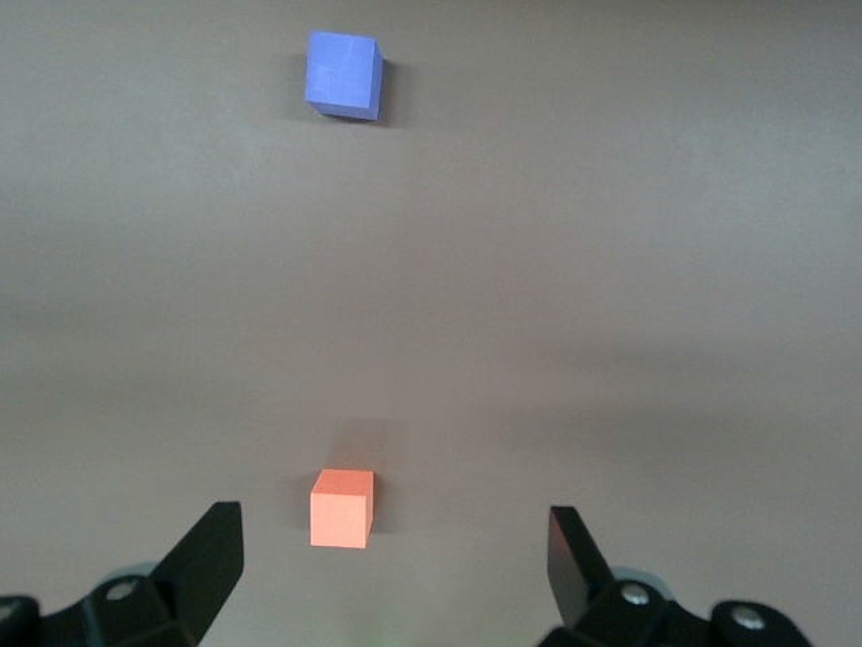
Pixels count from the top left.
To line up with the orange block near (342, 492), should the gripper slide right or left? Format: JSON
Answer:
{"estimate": "left"}
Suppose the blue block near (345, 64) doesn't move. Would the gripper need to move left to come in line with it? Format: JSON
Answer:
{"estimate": true}
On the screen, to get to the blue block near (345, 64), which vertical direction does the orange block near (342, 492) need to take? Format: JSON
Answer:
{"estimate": "up"}
